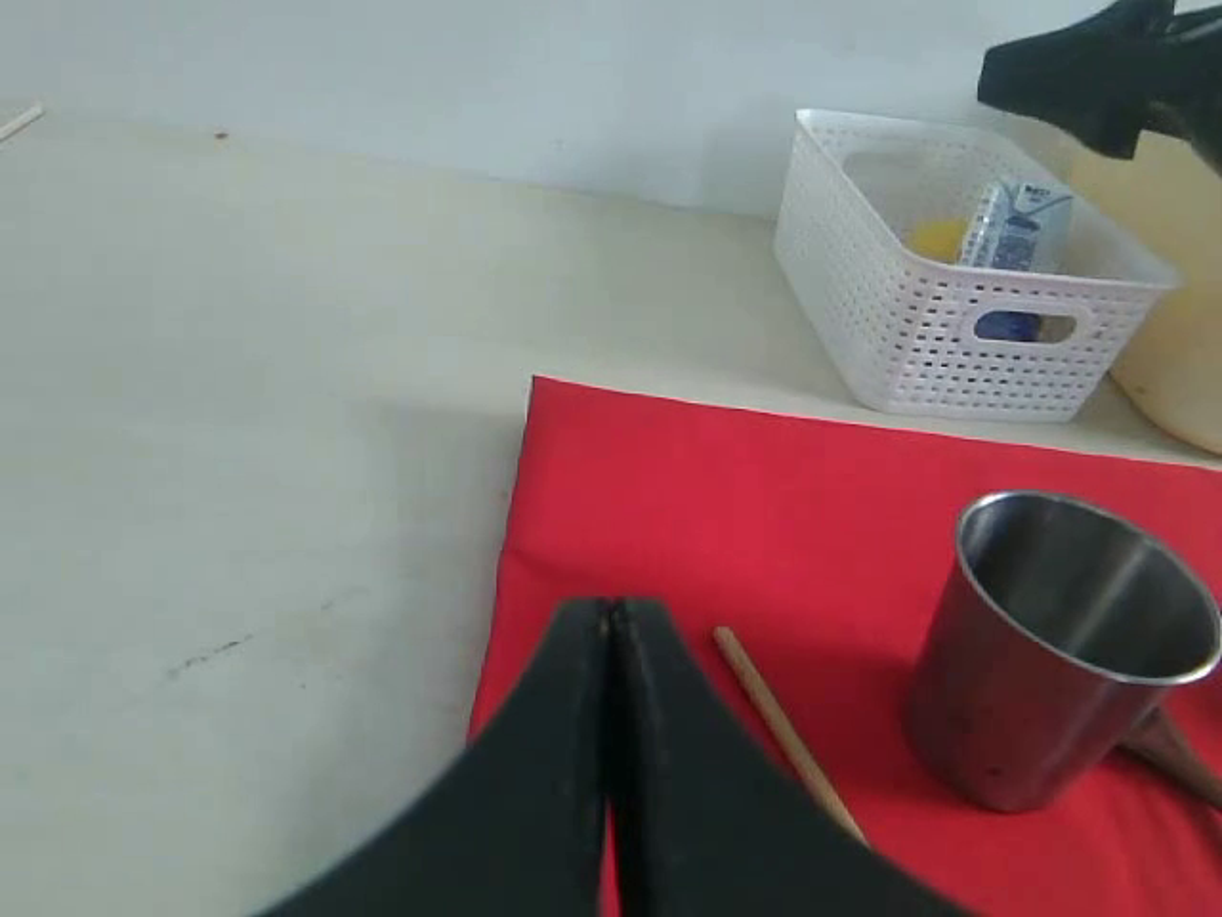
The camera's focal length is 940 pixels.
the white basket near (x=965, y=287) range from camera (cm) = 44.1
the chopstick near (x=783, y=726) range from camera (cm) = 31.3
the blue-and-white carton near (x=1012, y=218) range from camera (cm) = 50.2
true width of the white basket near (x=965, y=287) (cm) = 22.2
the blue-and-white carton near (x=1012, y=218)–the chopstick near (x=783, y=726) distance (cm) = 32.2
